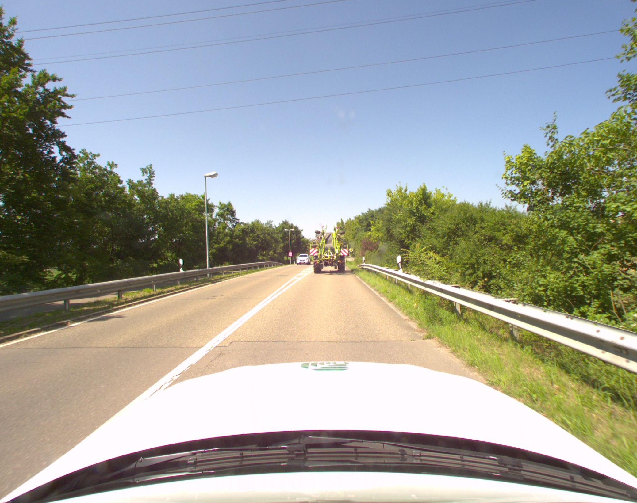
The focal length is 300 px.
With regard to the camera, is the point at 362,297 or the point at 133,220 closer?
the point at 362,297

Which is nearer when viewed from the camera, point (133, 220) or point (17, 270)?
point (17, 270)

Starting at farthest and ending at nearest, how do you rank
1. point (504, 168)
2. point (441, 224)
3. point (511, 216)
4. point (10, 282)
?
point (10, 282) > point (441, 224) > point (511, 216) > point (504, 168)

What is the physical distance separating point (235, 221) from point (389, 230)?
95.0ft

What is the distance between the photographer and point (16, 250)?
1191 cm

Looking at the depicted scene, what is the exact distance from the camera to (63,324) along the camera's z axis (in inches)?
251

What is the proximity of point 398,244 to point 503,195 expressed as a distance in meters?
12.1

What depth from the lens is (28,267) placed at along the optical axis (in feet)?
41.2

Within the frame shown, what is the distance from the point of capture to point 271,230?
201ft

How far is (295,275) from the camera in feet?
67.8

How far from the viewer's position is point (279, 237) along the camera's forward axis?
70.4 meters

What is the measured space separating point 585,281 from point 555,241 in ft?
2.74

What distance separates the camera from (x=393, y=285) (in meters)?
11.1

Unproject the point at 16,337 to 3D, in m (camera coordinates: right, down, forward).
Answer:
(-5.41, 1.52, 5.38)

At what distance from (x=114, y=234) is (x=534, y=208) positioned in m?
22.4

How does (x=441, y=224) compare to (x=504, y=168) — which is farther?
(x=441, y=224)

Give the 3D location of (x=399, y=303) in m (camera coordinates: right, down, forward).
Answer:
(2.12, 1.36, 7.81)

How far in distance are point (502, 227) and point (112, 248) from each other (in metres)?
23.2

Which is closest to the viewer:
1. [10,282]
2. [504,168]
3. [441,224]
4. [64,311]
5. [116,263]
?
[504,168]

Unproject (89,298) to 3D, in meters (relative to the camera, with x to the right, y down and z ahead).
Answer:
(-8.00, 1.61, 10.45)

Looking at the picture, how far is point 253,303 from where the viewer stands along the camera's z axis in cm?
858

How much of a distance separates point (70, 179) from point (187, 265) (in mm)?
12032

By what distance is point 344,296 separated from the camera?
9873 mm
